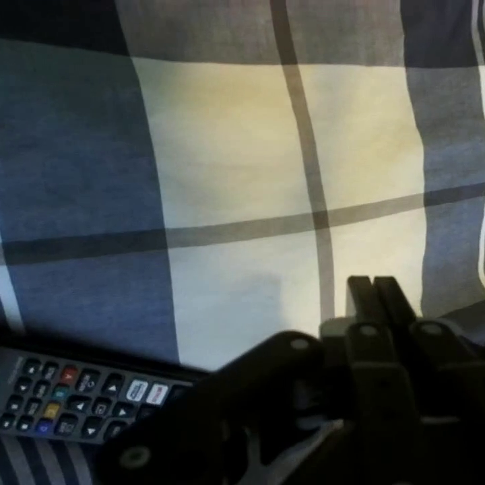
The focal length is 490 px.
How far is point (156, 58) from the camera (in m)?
0.21
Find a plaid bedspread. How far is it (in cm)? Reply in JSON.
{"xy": [145, 162], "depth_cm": 20.6}
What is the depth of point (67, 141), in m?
0.19
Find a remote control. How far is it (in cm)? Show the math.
Pixel: (34, 386)
Endpoints: (55, 439), (70, 341)
Size in the image = sqrt((70 - 55)^2 + (439 - 341)^2) = 99 px
True size: about 4.4 cm
Depth = focal length * true size / size in the image = 490 * 4.4 / 99 = 21.8 cm
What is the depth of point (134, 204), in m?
0.21
